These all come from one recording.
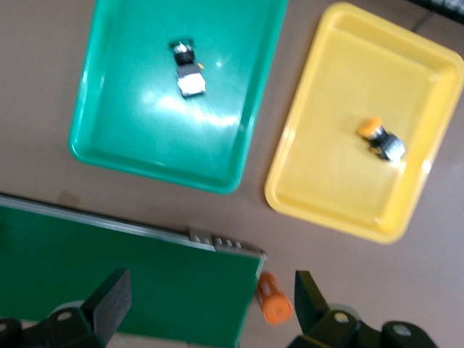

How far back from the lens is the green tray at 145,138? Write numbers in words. forty-three centimetres
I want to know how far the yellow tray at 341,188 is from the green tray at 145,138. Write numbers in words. thirty-four centimetres
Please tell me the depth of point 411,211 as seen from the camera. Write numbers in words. forty-eight centimetres
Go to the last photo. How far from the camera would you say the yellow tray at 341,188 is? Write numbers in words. forty-nine centimetres
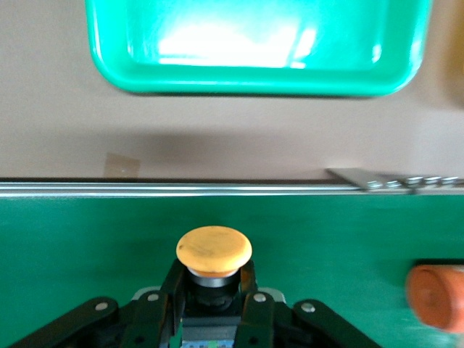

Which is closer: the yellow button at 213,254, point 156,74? the yellow button at 213,254
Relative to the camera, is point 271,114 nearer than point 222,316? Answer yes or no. no
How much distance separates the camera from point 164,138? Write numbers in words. twenty-four centimetres
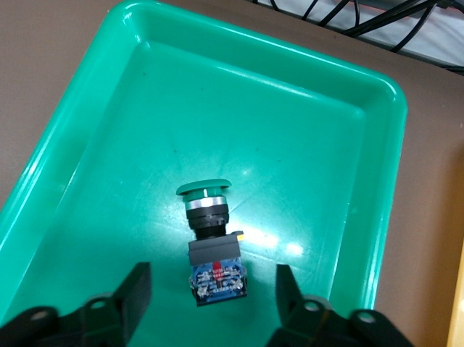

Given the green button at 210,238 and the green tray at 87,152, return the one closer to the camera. the green button
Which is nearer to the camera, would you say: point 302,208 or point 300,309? point 300,309
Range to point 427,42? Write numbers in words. twenty-eight centimetres
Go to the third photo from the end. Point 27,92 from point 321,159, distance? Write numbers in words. forty-six centimetres
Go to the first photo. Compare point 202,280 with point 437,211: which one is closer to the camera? point 202,280
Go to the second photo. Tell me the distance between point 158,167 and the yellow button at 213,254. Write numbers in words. fourteen centimetres
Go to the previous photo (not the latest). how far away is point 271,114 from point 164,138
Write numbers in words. ten centimetres
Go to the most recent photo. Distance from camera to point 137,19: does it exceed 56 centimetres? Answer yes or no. no
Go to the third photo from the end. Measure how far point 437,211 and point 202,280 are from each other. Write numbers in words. forty-five centimetres
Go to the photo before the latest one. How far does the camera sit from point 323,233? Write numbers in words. twenty centimetres
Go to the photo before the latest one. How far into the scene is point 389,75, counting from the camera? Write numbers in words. twenty-three centimetres
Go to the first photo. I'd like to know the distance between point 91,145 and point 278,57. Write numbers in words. thirty-two centimetres
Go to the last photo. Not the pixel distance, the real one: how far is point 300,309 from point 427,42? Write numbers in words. thirty centimetres
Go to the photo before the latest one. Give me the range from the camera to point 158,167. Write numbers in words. twenty-five centimetres
